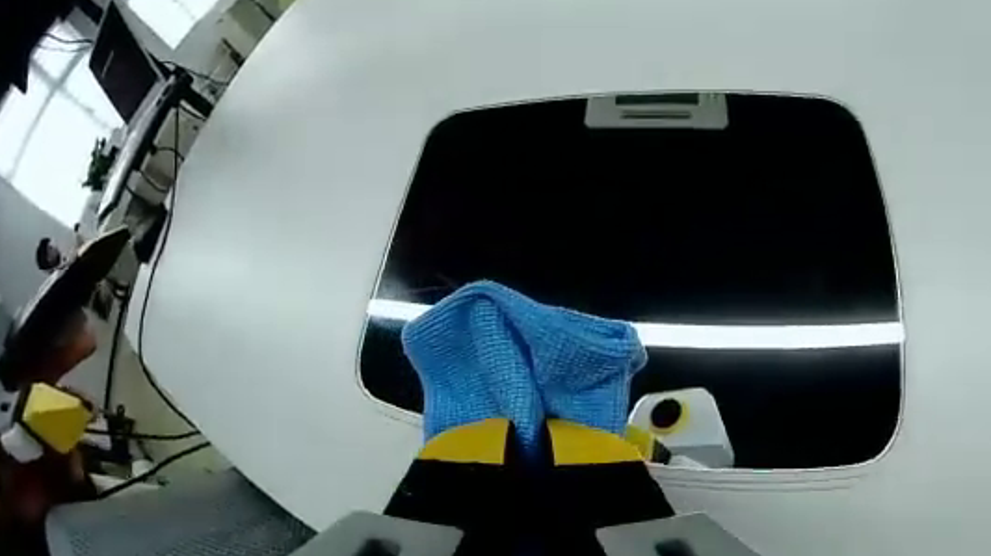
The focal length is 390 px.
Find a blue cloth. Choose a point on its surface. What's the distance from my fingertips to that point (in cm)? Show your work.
Where the fingertips would meet: pixel (538, 406), depth ≈ 12.8 cm
Blue cloth: pixel (491, 352), depth ≈ 11.2 cm
Forward = object depth - fingertip depth = 11.2 - 12.8 = -1.6 cm
Right of the fingertips ≈ -1.5 cm
Down from the fingertips ≈ -2.4 cm
Total distance = √(forward² + right² + down²) = √((-1.6)² + (-1.5)² + (-2.4)²) = 3.3 cm
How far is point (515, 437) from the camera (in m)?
0.10
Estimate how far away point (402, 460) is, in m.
0.15
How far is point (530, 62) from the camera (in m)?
0.22
